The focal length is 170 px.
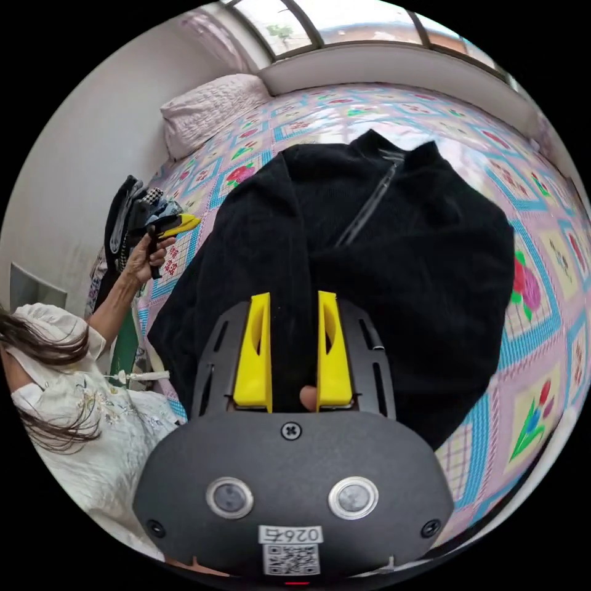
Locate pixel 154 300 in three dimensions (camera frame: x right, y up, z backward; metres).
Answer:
(-0.492, 0.001, -0.484)

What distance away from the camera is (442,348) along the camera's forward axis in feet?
0.46

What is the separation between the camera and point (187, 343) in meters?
0.31

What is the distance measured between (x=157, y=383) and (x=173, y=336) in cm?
20.1

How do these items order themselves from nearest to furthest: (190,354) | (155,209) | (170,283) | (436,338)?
(436,338) → (190,354) → (170,283) → (155,209)

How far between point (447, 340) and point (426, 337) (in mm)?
23

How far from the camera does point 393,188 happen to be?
0.25 meters

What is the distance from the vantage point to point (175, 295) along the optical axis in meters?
0.35

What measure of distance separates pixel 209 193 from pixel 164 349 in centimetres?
58.3

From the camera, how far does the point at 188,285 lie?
340 mm

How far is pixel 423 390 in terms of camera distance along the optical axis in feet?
0.47

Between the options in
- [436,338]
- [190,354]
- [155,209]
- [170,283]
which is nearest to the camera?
[436,338]

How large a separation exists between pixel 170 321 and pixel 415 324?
0.47 metres

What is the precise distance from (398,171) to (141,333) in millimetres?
882

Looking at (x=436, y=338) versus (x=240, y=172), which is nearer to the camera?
(x=436, y=338)

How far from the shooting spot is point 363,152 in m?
0.29

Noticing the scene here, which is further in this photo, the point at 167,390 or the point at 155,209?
the point at 155,209

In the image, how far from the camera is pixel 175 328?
0.34 meters

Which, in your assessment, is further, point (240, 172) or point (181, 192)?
point (181, 192)

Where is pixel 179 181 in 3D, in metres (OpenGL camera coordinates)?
(-0.817, 0.831, -0.879)

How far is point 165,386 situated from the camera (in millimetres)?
353

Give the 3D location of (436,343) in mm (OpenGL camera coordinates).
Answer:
(147, -45, -143)

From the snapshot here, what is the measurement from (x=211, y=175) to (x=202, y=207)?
27.0 cm
